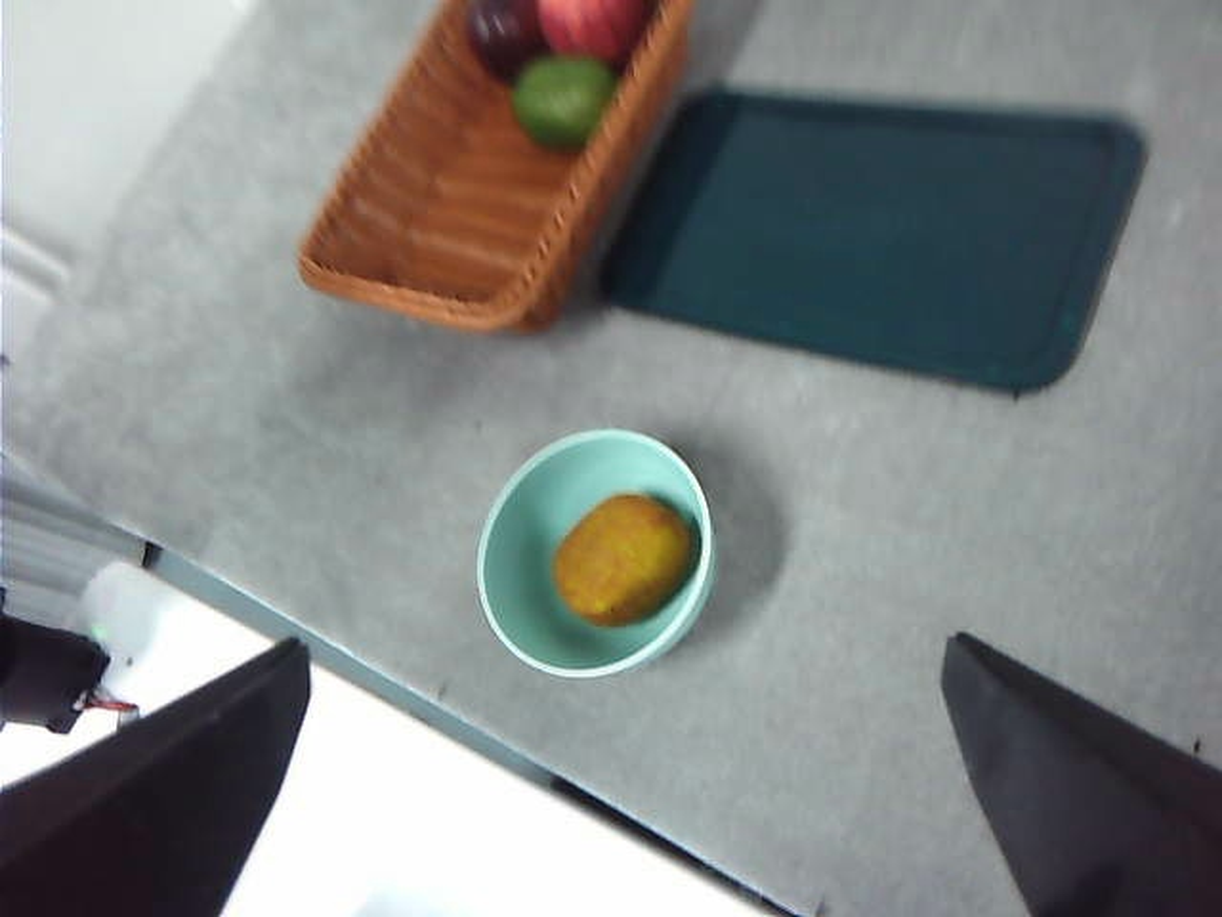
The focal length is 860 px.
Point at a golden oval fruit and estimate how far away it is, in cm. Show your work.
Pixel: (625, 558)
Edges: (571, 612), (675, 508)
Apparent size = √((675 − 571)² + (612 − 508)²) = 147 px
True size ≈ 7.2 cm
Depth = focal length × true size / apparent size = 860 × 7.2 / 147 = 42.1 cm
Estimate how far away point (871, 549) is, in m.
0.411
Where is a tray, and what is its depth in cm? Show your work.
Pixel: (879, 230)
Edges: (652, 168), (1109, 266)
Apparent size = √((1109 − 652)² + (266 − 168)²) = 467 px
True size ≈ 26.7 cm
Depth = focal length × true size / apparent size = 860 × 26.7 / 467 = 49.2 cm
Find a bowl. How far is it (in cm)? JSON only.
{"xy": [526, 554], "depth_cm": 44.6}
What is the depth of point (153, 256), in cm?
71.8
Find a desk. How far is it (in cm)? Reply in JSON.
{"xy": [898, 554], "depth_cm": 40.5}
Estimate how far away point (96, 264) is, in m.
0.747
